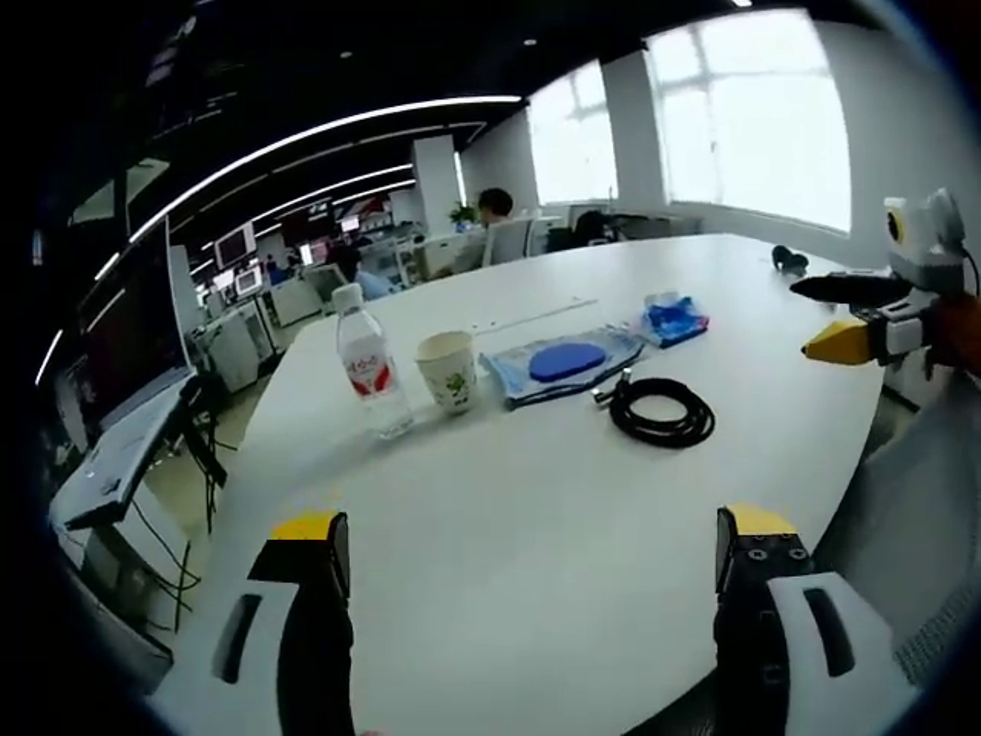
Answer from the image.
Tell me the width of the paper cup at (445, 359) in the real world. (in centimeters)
5.9 centimeters
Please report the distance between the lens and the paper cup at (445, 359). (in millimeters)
336 millimeters
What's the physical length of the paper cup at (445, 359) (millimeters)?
97 millimeters
